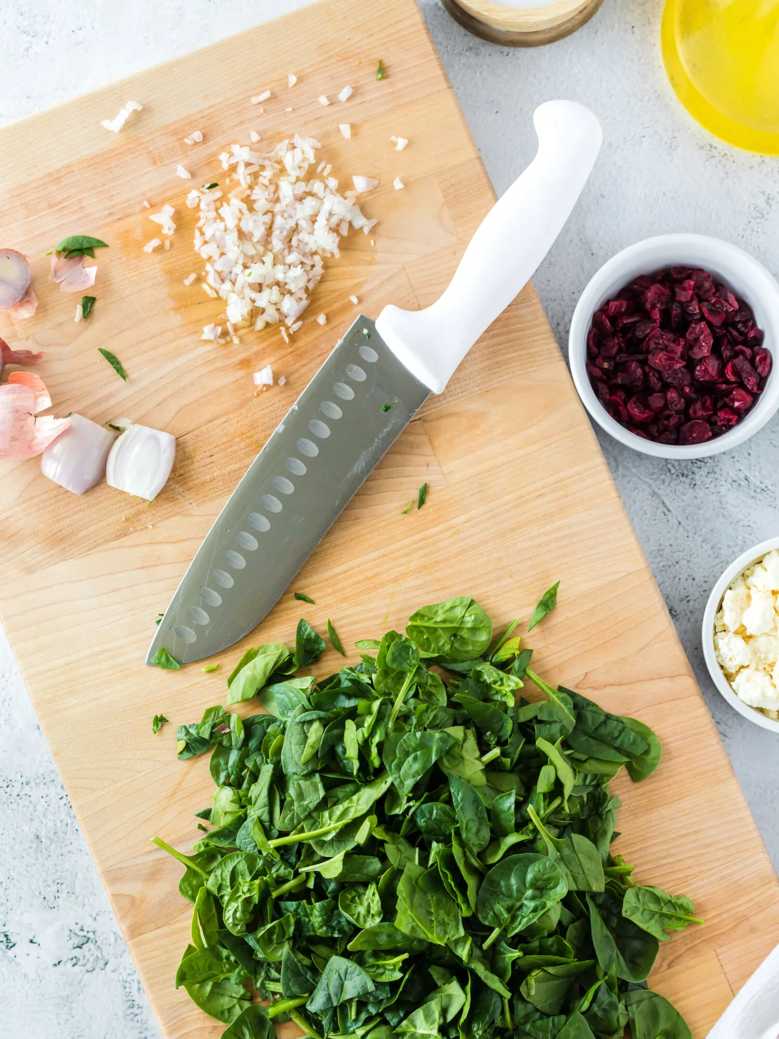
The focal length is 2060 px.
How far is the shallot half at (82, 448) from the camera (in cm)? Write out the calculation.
Endpoints: (96, 423), (61, 485)
Real size ≈ 3.3 cm
Size in the image = √((96 − 61)² + (485 − 423)²) = 71 px
Distance = focal length × real size / size in the image = 2060 × 3.3 / 71 = 95.7 cm
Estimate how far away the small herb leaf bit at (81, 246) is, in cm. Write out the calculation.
Endpoints: (55, 248), (109, 247)
Real size ≈ 2.5 cm
Size in the image = √((109 − 55)² + (248 − 247)²) = 54 px
Distance = focal length × real size / size in the image = 2060 × 2.5 / 54 = 95.4 cm
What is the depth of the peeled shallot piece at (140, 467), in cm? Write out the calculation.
Endpoints: (154, 429), (128, 493)
Real size ≈ 3.1 cm
Size in the image = √((154 − 128)² + (493 − 429)²) = 69 px
Distance = focal length × real size / size in the image = 2060 × 3.1 / 69 = 92.6 cm
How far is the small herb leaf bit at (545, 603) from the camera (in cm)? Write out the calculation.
Endpoints: (559, 585), (528, 631)
Real size ≈ 2.5 cm
Size in the image = √((559 − 528)² + (631 − 585)²) = 55 px
Distance = focal length × real size / size in the image = 2060 × 2.5 / 55 = 93.6 cm
